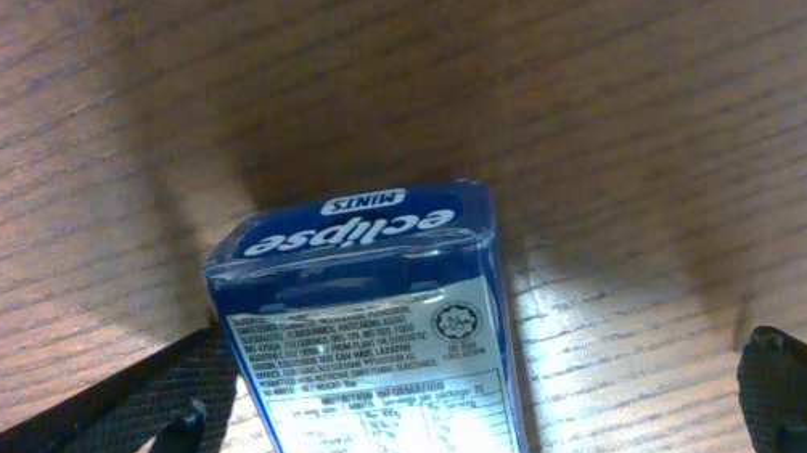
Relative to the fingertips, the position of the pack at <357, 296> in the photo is higher.
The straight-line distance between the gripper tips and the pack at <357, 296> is 0.036 m.
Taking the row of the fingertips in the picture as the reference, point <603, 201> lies above it.
